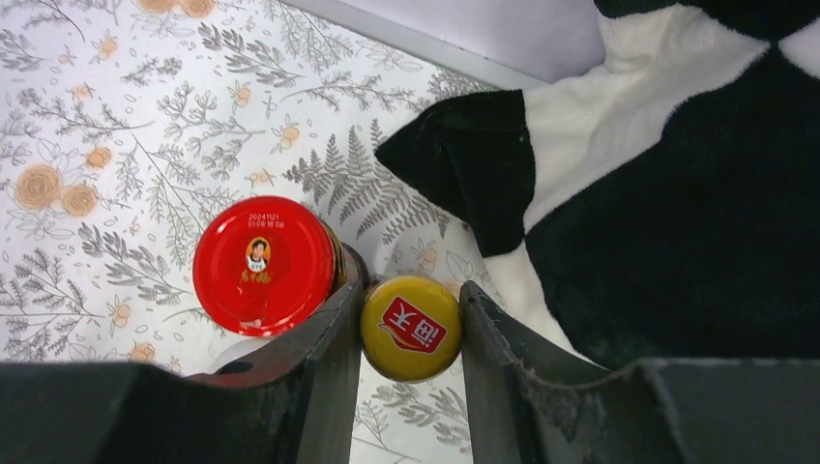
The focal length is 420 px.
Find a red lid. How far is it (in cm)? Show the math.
Location: (263, 258)
Opposite edges: (193, 266), (333, 266)
Apparent size = 333 - 193 = 140 px
Real size ≈ 6.5 cm
Distance = focal length · real size / apparent size = 420 · 6.5 / 140 = 19.5 cm
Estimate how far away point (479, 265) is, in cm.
32.2
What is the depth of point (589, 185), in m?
0.234
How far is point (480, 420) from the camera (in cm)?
9.7
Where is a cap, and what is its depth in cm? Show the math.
Location: (411, 313)
Opposite edges: (411, 275), (411, 381)
Apparent size = 381 - 275 = 106 px
Real size ≈ 3.1 cm
Distance = focal length · real size / apparent size = 420 · 3.1 / 106 = 12.3 cm
